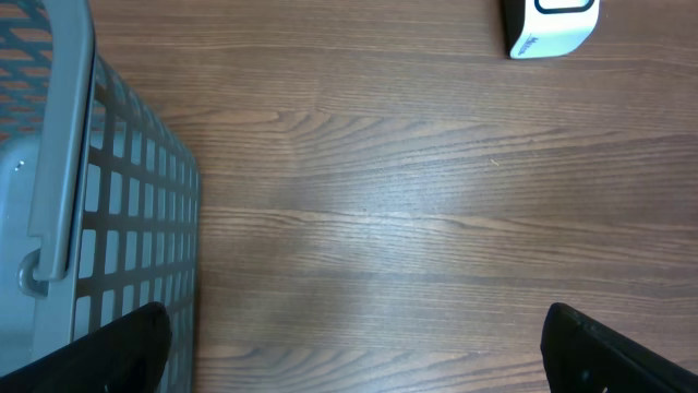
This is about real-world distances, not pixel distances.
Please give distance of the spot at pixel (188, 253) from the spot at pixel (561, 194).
45 centimetres
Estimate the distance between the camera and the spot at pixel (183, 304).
36 centimetres
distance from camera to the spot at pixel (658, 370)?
6 centimetres
